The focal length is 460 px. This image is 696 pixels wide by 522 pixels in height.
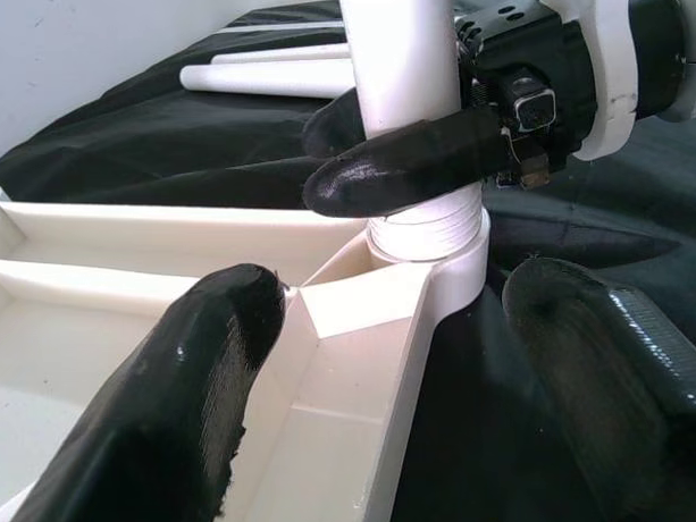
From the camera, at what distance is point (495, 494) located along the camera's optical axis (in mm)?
157

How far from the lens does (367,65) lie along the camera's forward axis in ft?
0.470

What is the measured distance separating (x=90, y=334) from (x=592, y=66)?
255 millimetres

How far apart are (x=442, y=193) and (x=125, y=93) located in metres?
0.556

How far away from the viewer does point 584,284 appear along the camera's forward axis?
2.96 inches

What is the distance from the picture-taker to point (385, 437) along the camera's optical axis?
0.476 feet

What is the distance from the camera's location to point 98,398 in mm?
61

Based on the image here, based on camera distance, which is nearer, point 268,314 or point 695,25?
point 268,314

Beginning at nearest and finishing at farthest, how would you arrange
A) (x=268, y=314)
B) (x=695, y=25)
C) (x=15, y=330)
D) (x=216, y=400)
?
(x=216, y=400) < (x=268, y=314) < (x=695, y=25) < (x=15, y=330)

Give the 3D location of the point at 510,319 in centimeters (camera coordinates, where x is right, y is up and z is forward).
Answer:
(3.6, -1.3, 10.2)

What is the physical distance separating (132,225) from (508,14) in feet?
0.749

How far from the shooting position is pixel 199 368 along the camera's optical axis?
0.063 meters

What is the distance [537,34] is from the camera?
0.137 meters

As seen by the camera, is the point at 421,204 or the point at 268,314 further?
the point at 421,204

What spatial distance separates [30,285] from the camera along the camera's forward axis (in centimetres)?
26.3

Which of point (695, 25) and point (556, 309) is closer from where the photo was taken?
point (556, 309)

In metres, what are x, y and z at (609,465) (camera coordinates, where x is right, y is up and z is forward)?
(0.039, -0.031, 0.067)

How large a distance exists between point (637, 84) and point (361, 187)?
0.089m

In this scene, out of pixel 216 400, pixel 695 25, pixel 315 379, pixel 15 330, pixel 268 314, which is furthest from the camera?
pixel 15 330

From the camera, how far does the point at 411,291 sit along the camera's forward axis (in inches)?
7.29

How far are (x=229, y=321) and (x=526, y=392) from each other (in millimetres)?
147

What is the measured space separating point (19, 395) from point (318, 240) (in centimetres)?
16.5

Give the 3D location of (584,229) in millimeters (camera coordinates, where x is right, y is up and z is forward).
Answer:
(129, 17, 247)
